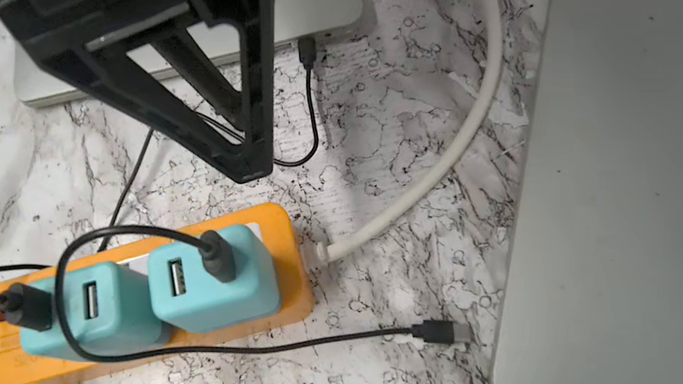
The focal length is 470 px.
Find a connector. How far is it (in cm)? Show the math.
Location: (442, 332)
Edges: (411, 330), (471, 333)
Apparent size = √((471 - 411)² + (333 - 330)²) = 60 px
True size ≈ 2.8 cm
Depth = focal length × true size / apparent size = 470 × 2.8 / 60 = 21.9 cm
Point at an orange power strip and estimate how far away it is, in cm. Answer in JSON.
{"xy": [8, 371], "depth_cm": 21.6}
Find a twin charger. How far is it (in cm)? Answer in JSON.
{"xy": [125, 306], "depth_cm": 16.9}
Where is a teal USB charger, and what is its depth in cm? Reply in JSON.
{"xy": [200, 303], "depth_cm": 16.3}
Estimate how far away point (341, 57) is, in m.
0.27
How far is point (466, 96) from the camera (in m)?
0.26
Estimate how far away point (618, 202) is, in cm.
21.5
